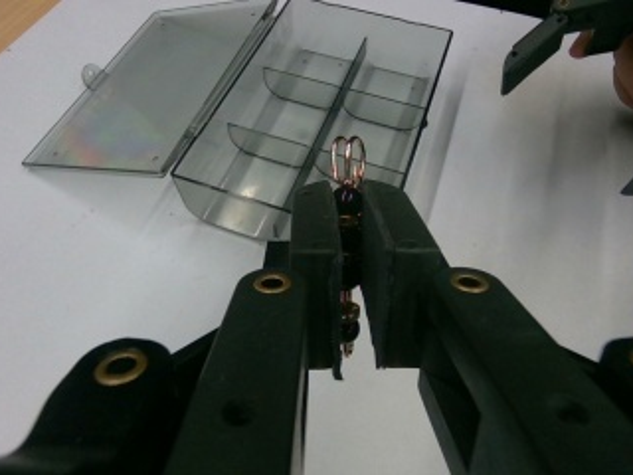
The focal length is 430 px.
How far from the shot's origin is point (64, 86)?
332 millimetres

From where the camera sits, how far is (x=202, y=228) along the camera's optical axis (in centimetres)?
27.1

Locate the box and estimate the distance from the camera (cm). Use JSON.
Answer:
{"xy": [329, 107], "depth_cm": 31.3}

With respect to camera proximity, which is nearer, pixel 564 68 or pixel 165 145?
pixel 165 145

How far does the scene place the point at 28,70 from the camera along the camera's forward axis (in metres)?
0.340

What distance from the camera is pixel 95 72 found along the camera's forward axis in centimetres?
32.7

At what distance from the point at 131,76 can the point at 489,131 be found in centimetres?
27.6

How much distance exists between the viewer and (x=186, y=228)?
0.271m

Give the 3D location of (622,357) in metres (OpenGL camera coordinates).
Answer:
(0.045, -0.018, -0.063)

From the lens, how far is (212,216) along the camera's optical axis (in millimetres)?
259

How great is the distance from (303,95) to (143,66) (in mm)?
133

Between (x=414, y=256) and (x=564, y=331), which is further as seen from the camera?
(x=564, y=331)

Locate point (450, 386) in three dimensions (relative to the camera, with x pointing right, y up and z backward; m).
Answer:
(0.025, -0.027, -0.079)

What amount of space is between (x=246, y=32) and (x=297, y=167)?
12.5 cm

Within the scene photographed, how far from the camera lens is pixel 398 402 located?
8.69 inches

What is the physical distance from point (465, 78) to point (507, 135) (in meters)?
0.064

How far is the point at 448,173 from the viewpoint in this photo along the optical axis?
29.6 centimetres

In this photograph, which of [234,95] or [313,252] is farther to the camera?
[234,95]
